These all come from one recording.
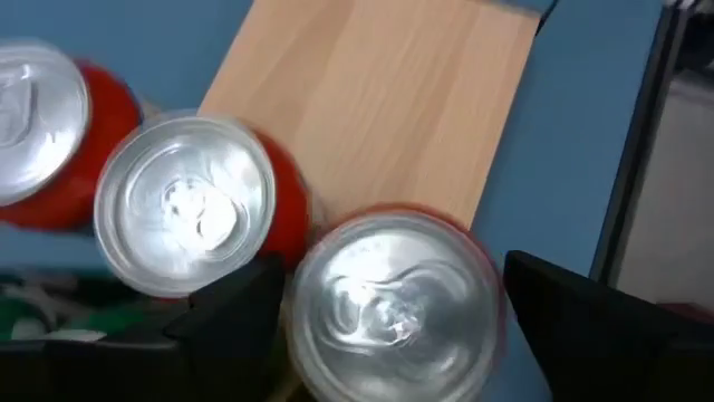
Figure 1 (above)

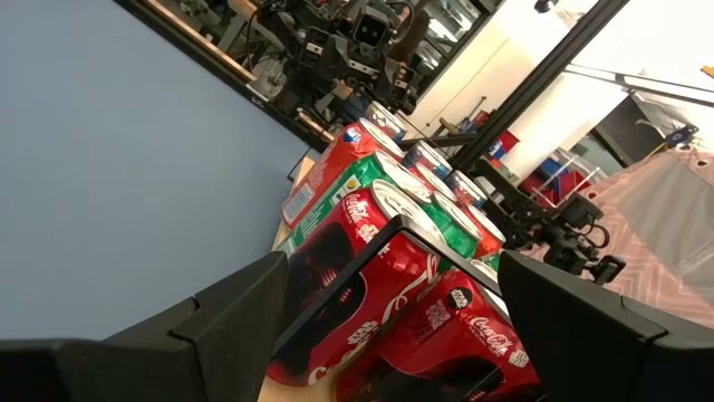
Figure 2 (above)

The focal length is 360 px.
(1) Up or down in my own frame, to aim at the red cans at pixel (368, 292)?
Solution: down
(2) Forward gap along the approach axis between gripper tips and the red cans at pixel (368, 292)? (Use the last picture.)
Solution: 57 millimetres
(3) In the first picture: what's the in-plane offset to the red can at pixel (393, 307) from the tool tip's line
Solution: left: 1 millimetre, down: 3 millimetres
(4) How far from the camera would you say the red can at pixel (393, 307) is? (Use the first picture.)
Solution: 96 millimetres
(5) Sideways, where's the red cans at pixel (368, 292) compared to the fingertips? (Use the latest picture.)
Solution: left: 6 millimetres
